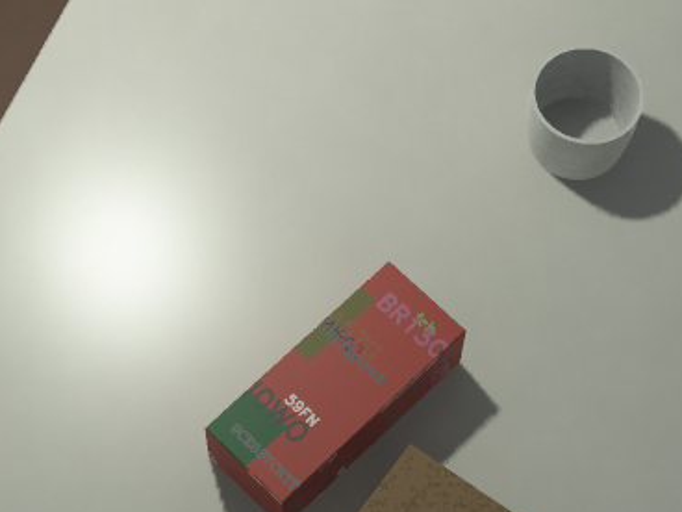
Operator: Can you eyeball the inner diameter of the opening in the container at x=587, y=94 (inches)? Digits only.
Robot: 2.6
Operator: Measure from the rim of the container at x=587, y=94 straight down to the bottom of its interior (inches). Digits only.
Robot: 2.2
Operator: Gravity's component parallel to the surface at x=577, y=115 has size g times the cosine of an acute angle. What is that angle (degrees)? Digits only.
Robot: 90
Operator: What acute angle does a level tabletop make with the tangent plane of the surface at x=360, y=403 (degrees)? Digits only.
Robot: 0
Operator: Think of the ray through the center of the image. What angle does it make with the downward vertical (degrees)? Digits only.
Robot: 25
